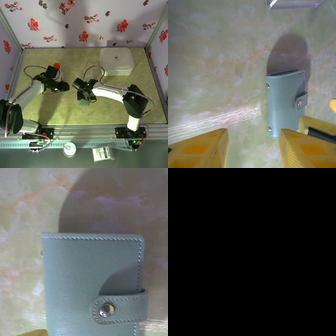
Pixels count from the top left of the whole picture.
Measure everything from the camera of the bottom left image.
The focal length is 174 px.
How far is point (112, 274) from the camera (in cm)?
12.0
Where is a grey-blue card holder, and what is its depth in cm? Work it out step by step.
Position in the image: (90, 295)
Edge pixels: (45, 302), (147, 297)
Span in the image = sqrt((147 - 45)^2 + (302 - 297)^2) = 102 px
Real span: about 7.6 cm
Depth = focal length * real span / span in the image = 174 * 7.6 / 102 = 13.0 cm
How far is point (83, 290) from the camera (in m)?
0.120
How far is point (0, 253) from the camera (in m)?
0.146
